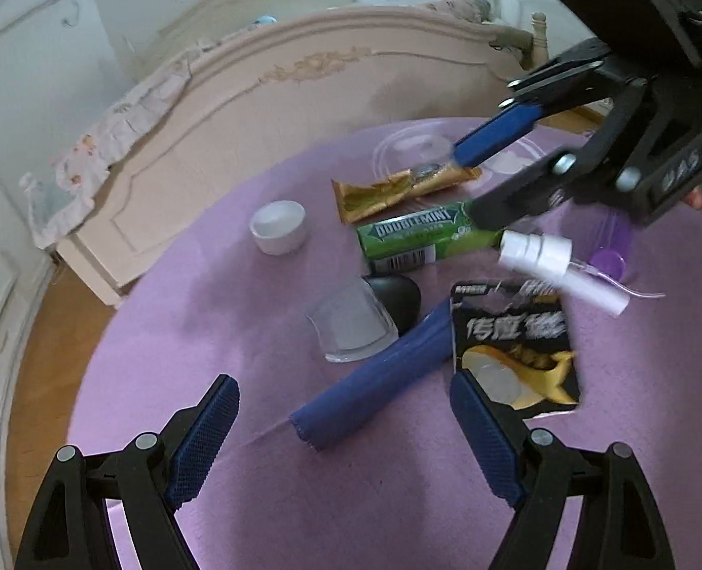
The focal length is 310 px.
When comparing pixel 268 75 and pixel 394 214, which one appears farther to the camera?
pixel 268 75

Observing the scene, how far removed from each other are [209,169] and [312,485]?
35.57 inches

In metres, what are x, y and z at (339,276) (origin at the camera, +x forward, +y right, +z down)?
(0.168, -0.006, -0.005)

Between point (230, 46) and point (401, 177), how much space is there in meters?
0.710

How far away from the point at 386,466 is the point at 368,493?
12 mm

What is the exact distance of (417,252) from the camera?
0.154 meters

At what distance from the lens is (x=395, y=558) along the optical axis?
0.076 meters

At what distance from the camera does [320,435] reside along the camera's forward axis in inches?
4.24

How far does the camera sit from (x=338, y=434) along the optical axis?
0.361 ft

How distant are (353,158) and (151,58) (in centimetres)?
282.4

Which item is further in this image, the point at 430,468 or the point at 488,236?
the point at 488,236

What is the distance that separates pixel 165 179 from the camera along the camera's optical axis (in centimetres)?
74.9

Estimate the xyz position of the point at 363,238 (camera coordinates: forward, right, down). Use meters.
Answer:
(0.157, 0.006, -0.023)

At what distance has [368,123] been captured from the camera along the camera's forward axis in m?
0.888

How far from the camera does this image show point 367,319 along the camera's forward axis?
0.147 metres

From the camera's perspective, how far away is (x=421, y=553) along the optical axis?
0.251ft
